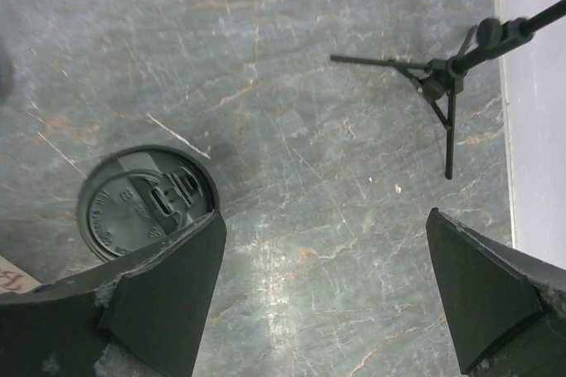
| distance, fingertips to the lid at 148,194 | 15 centimeters. |
